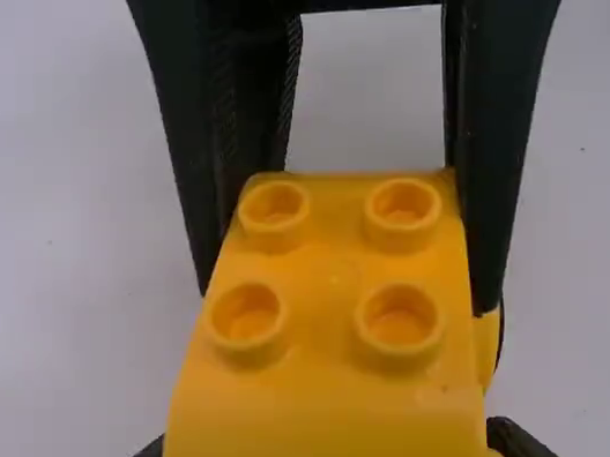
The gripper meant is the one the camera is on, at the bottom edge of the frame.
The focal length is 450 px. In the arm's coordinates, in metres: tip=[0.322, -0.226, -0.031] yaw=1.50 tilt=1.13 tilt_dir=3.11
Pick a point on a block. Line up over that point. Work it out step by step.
Block: at (334, 267)
Where the gripper would land: (341, 444)
Gap right in the picture ≈ 0.002 m
Gap up in the picture ≈ 0.007 m
Picture right, in the arm's axes = (cos(yaw), sin(yaw)) = (cos(1.50), sin(1.50)) = (0.071, 0.997)
Picture up, in the arm's axes = (-sin(yaw), cos(yaw)) = (-0.997, 0.071)
Move = gap right × picture right + gap up × picture up = 0.002 × (0.071, 0.997) + 0.007 × (-0.997, 0.071) = (-0.007, 0.002) m
New position = tip + move = (0.322, -0.226) + (-0.007, 0.002) = (0.315, -0.224) m
Length of the move = √((-0.007)² + 0.002²) = 0.007 m
Already lined up (within 0.02 m)? 0.007 < 0.02, so yes
